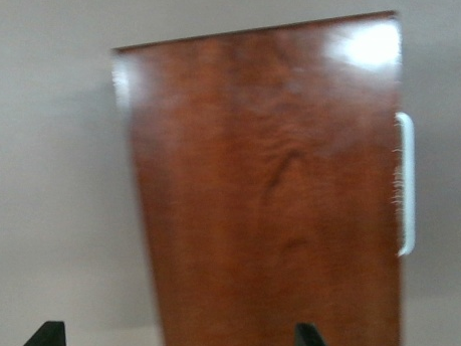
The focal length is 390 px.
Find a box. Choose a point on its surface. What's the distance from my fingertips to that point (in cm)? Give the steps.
Where the fingertips would meet: pixel (179, 342), depth ~ 16.4 cm
Box: pixel (266, 191), depth ~ 38.1 cm
Forward = object depth - fingertip depth = 38.1 - 16.4 = 21.7 cm
Right of the fingertips ~ 7.2 cm
Down from the fingertips ~ -6.6 cm
Distance = sqrt(forward**2 + right**2 + down**2) = sqrt(21.7**2 + 7.2**2 + (-6.6)**2) = 23.8 cm
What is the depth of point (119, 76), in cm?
36.5
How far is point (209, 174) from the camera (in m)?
0.380
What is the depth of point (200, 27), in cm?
55.1
